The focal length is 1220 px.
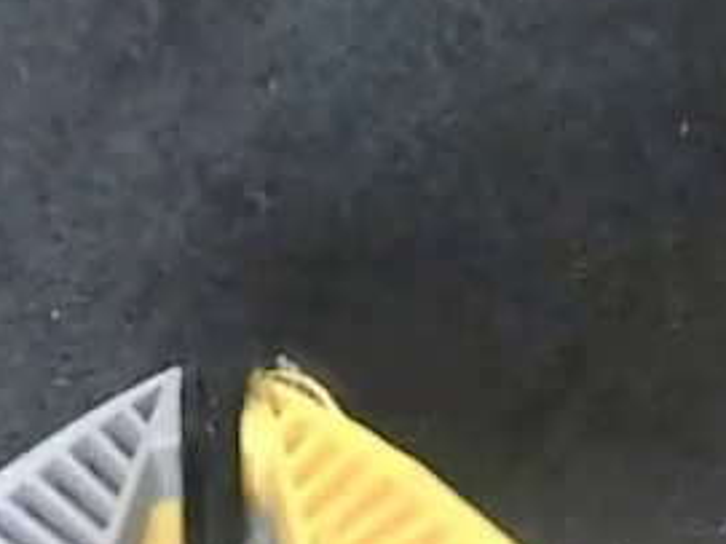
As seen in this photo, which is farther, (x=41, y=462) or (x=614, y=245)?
(x=614, y=245)

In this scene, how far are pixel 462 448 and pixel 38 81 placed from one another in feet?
0.212

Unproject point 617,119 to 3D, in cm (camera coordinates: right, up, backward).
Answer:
(2.6, 1.6, -12.9)

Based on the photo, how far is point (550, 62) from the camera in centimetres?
12.6

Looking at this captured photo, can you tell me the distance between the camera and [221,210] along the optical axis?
12.8 centimetres

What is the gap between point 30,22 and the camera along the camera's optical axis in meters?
0.118

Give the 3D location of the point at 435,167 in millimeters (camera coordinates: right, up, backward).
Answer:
(8, 11, -129)

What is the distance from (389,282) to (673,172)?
32 mm

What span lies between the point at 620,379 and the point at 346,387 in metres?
0.031

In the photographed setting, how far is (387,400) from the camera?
0.142 meters

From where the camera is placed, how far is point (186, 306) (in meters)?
0.133

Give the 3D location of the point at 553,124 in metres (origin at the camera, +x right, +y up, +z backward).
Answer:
(0.020, 0.015, -0.128)

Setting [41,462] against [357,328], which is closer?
[41,462]

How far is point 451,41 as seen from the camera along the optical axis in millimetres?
123

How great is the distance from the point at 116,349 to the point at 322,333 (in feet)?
0.076

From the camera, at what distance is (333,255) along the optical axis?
132 millimetres

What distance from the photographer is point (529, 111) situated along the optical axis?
0.418 ft

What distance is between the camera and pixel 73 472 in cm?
11.1

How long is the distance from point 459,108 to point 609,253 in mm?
24

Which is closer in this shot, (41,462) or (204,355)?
(41,462)
